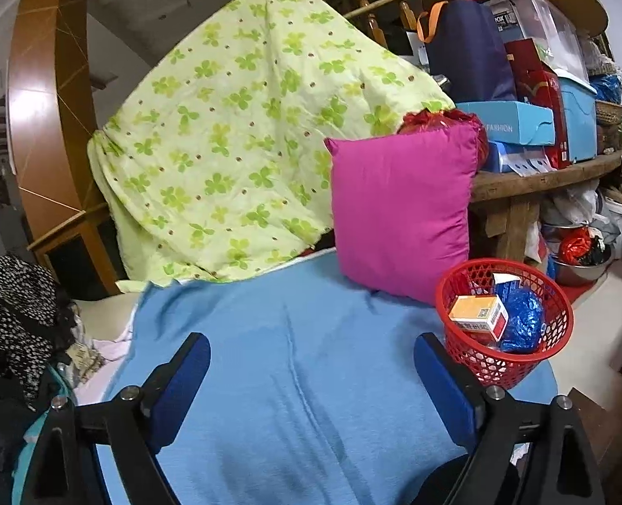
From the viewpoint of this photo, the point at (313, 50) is 82.7 centimeters away.
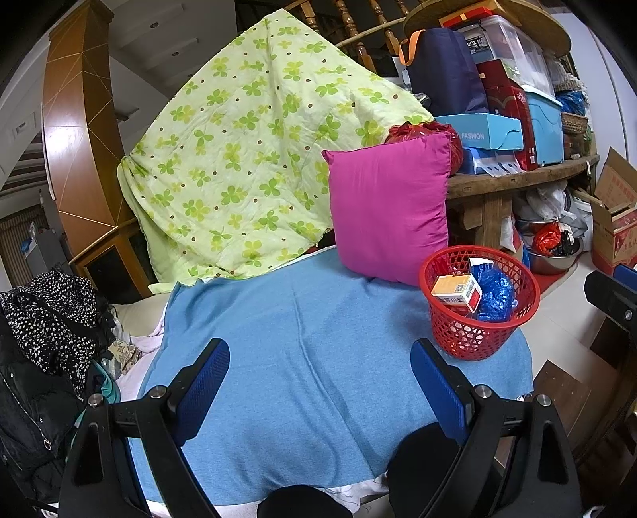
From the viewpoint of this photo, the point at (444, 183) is 43.9 centimeters away.
